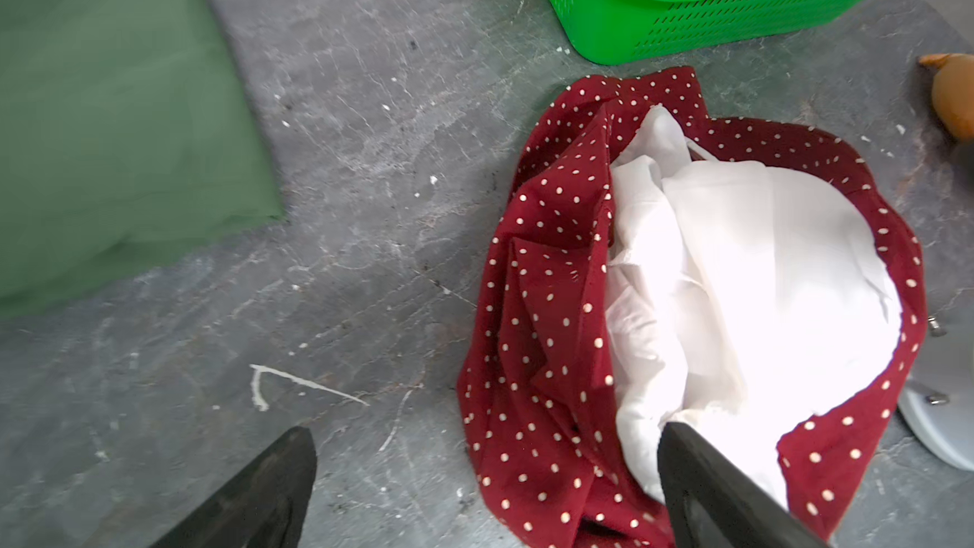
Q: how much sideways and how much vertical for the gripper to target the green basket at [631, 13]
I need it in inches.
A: Right 4.0 in, up 4.1 in
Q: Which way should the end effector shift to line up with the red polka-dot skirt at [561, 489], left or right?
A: Right
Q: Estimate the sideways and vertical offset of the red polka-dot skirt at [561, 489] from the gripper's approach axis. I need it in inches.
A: Right 1.3 in, down 3.2 in
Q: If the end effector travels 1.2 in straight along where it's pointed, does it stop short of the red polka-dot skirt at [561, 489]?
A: Yes
